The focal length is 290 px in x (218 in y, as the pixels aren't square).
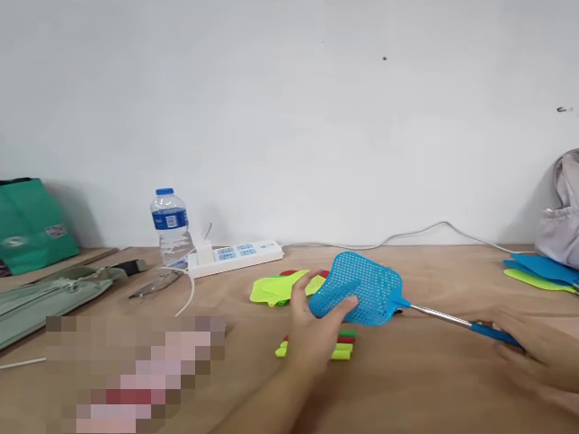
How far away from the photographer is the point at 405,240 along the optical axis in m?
0.71

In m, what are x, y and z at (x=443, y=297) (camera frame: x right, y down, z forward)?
(0.266, 0.186, 0.478)

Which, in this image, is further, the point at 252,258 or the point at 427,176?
the point at 252,258

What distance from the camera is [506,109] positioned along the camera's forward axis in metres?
0.51

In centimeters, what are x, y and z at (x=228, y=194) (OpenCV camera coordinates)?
(-14.7, -8.1, 79.6)

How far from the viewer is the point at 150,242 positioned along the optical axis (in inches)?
38.35

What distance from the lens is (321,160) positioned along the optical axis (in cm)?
66.7

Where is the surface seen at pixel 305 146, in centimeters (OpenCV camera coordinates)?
(3.6, -21.8, 65.7)

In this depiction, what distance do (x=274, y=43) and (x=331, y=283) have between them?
64.4cm

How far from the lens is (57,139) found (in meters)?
0.90

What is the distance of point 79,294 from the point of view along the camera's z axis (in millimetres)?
647

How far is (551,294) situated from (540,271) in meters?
0.07

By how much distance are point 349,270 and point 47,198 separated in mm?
869

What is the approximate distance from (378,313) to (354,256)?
9.3 centimetres

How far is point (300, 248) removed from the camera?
2.537 ft

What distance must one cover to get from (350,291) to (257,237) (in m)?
0.49

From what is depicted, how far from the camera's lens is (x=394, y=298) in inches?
14.03

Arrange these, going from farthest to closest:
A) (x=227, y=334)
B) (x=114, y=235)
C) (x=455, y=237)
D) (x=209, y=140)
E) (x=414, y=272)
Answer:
(x=114, y=235)
(x=209, y=140)
(x=455, y=237)
(x=414, y=272)
(x=227, y=334)

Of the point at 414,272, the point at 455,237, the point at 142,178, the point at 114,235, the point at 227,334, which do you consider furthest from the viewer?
the point at 114,235

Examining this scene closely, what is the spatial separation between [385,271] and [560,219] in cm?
44.4

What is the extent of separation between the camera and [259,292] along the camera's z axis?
1.878ft

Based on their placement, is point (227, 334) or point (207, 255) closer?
point (227, 334)

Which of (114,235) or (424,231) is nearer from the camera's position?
(424,231)
